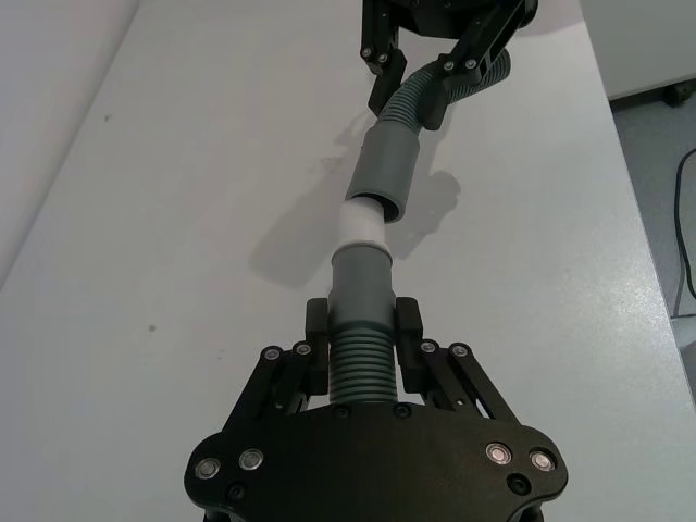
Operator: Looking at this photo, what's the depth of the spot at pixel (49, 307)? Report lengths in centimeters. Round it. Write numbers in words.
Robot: Thirty-five centimetres.
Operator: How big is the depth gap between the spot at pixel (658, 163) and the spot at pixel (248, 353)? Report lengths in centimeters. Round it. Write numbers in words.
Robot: Eighty-three centimetres.
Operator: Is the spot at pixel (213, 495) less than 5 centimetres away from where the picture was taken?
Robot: Nope.
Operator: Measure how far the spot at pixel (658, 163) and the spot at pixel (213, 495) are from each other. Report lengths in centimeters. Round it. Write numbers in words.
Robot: One hundred thirty-six centimetres.
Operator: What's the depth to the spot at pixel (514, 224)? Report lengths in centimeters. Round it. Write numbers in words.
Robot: Twenty-seven centimetres.
